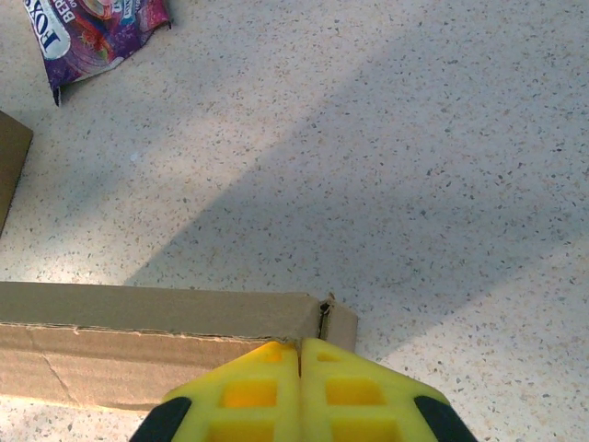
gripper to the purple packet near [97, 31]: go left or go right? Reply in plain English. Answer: Hmm, left.
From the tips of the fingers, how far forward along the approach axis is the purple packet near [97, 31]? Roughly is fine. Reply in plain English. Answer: Looks like 328 millimeters.
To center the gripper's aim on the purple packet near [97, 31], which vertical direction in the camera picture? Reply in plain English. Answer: Up from the camera's view.
